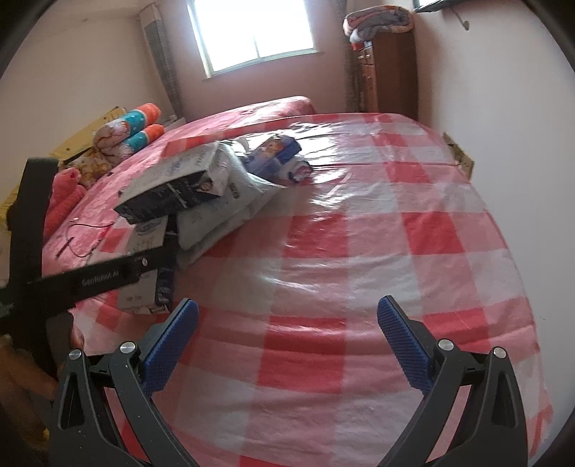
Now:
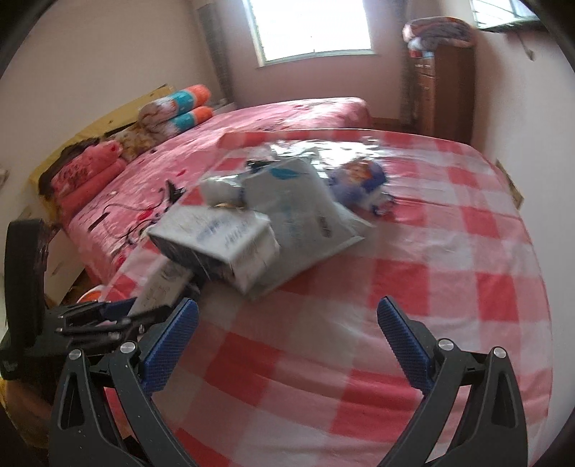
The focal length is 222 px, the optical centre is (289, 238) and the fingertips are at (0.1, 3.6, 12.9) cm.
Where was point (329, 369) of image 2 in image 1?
[248, 318]
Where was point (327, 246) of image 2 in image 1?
[237, 206]
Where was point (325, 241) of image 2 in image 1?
[235, 202]
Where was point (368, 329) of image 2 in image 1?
[285, 277]
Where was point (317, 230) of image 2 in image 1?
[229, 194]
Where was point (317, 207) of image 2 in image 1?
[229, 176]
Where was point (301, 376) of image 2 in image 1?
[223, 329]
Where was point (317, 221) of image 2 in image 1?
[229, 187]
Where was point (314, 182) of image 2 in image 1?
[226, 157]
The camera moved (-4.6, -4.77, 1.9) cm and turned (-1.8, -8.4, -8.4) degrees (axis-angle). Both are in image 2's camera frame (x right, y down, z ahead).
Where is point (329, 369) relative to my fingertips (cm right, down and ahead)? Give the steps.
In image 1: (248, 318)
Lens distortion: too large to triangulate
Estimated depth ≈ 14.7 cm
Right of the camera ≈ 3.1 cm
Down from the camera ≈ 10.1 cm
Offset = (right, down, depth) - fingertips = (3.1, 10.1, 14.7) - (0.1, 3.6, 12.9) = (3.0, 6.5, 1.8) cm
Is that point where the fingertips would close? no
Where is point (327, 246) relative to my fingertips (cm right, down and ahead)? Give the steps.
In image 1: (237, 206)
Lens distortion: small
Without the rotation = (237, 206) rotated by (1.8, 8.4, 8.4) degrees = (276, 195)
Shift in x = 276 - 327 = -51 px
Pixels from centre = 276 - 289 = -13 px
Depth = (focal length · move right - pixels from centre · move ahead) / shift = (222 · (-4.6) - (-13) · 1.9) / (-51) = (-1021.2 - (-24.7)) / (-51) = -996.5 / (-51) = 19.5 cm
Right of the camera = (x - centre x) · depth / focal length = (327 - 289) · 19.5 / 222 = 3.3 cm
Down from the camera = (y - centre y) · depth / focal length = (246 - 238) · 19.5 / 222 = 0.7 cm
Offset = (right, down, depth) - fingertips = (3.3, 0.7, 19.5) - (0.1, 3.6, 12.9) = (3.2, -2.9, 6.6) cm
Is that point where the fingertips would close? no
